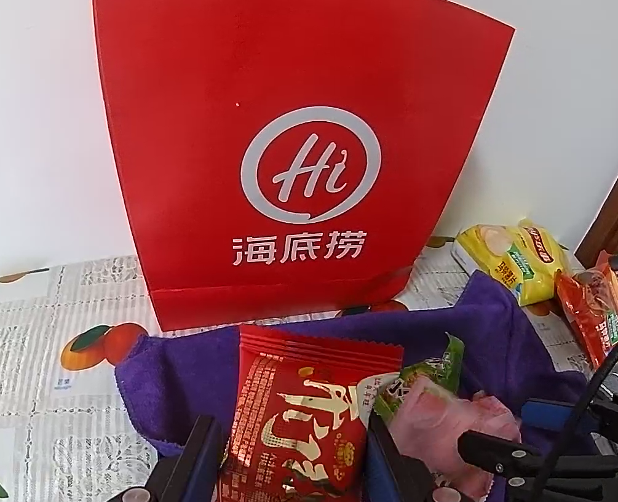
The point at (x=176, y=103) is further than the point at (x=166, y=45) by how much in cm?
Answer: Behind the point at (x=166, y=45), at a greater camera distance, sits the point at (x=176, y=103), by 2.3 cm.
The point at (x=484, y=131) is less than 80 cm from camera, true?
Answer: yep
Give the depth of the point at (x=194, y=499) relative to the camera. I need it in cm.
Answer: The point at (x=194, y=499) has a depth from the camera of 7.2 cm.
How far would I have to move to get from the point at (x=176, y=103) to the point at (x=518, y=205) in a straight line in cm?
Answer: Between the point at (x=176, y=103) and the point at (x=518, y=205), the distance is 47.0 cm.
